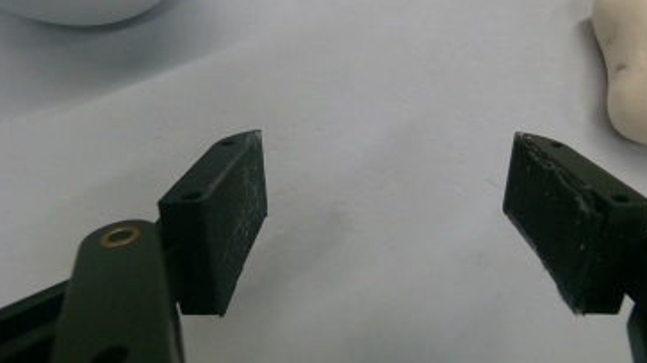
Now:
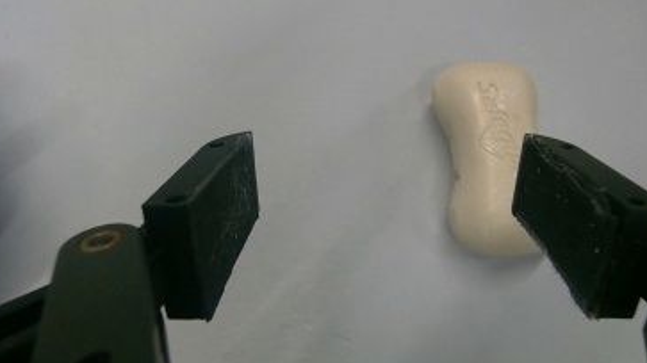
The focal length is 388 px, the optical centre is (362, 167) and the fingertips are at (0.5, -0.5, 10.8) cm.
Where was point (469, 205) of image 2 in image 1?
[641, 84]
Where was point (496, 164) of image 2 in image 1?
out of view
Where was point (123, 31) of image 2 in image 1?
out of view
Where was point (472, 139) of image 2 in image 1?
[646, 33]
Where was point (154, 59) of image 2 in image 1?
out of view
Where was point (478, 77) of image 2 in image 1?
out of view
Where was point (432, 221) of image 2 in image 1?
[580, 111]
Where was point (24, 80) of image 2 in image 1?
out of view
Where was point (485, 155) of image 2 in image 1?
out of view
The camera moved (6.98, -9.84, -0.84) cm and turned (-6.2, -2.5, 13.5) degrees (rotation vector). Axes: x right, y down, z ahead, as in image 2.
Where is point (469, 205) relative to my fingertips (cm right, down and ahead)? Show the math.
Match in image 1: (641, 84)
Lens distortion: small
With the camera's turn undone = (641, 84) rotated by (6.2, 2.5, -13.5) degrees = (645, -35)
Parallax in y = -35 - 205 = -240 px
Pixels from centre = -35 - 167 = -202 px
Depth = (focal length * move down - pixels from centre * move ahead) / parallax = (388 * (-9.84) - (-202) * (-0.84)) / (-240) = (-3817.92 - 169.68) / (-240) = -3987.6 / (-240) = 16.6 cm
Right of the camera = (x - centre x) * depth / focal length = (469 - 362) * 16.6 / 388 = 4.6 cm
Down from the camera = (y - centre y) * depth / focal length = (205 - 167) * 16.6 / 388 = 1.6 cm
From the fingertips = (right, down, depth) - fingertips = (4.6, 1.6, 16.6) - (0.5, -0.5, 10.8) = (4.1, 2.1, 5.8) cm
Between the fingers? no
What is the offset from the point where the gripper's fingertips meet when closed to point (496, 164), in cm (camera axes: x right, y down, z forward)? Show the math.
Match in image 1: out of view, so can't triangulate
Depth by eye ~ 16.5 cm
Right of the camera = (x - centre x) * depth / focal length = (496 - 362) * 16.5 / 388 = 5.7 cm
Down from the camera = (y - centre y) * depth / focal length = (164 - 167) * 16.5 / 388 = -0.1 cm
From the fingertips = (right, down, depth) - fingertips = (5.7, -0.1, 16.5) - (0.5, -0.5, 10.8) = (5.2, 0.4, 5.7) cm
Between the fingers? no
